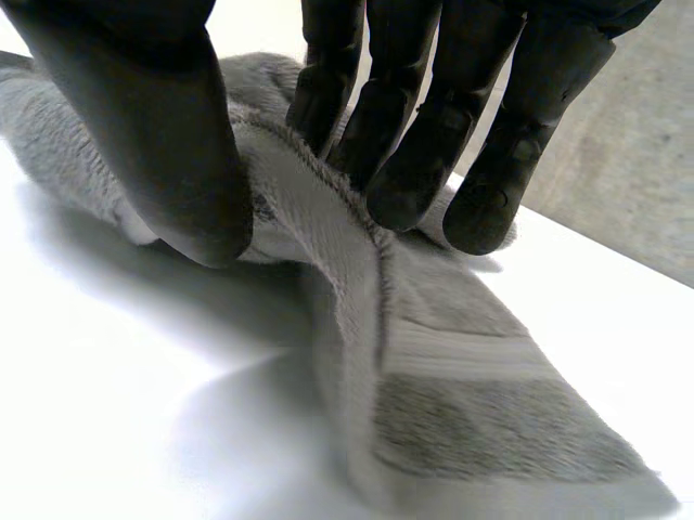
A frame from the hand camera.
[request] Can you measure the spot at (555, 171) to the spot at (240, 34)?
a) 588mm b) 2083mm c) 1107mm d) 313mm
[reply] a
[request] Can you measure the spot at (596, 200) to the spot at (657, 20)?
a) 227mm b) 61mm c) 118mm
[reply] a
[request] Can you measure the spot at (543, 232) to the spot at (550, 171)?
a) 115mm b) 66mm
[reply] a
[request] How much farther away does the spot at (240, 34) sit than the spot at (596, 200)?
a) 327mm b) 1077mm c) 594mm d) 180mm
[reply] d
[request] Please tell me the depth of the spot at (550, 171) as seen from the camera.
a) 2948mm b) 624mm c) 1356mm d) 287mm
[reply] b
